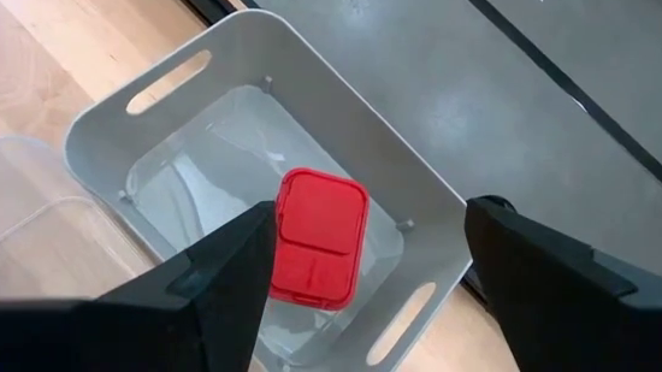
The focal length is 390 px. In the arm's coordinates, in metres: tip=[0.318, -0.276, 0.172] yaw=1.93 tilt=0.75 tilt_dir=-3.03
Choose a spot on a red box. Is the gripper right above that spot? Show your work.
Red box: at (321, 199)
Going straight down, the gripper lands at: (309, 258)
Error right in the image ≈ 0.006 m
Error up in the image ≈ 0.029 m
Image right, in the arm's axes = (cos(yaw), sin(yaw)) = (cos(1.93), sin(1.93)) = (-0.352, 0.936)
Image up, in the arm's axes = (-sin(yaw), cos(yaw)) = (-0.936, -0.352)
Move = error right × image right + error up × image up = 0.006 × (-0.352, 0.936) + 0.029 × (-0.936, -0.352) = (-0.029, -0.005) m
New position = tip + move = (0.318, -0.276) + (-0.029, -0.005) = (0.289, -0.281) m
Length of the move = √((-0.029)² + (-0.005)²) = 0.029 m
Lined up (within 0.02 m)? 0.029 ≥ 0.02, so no
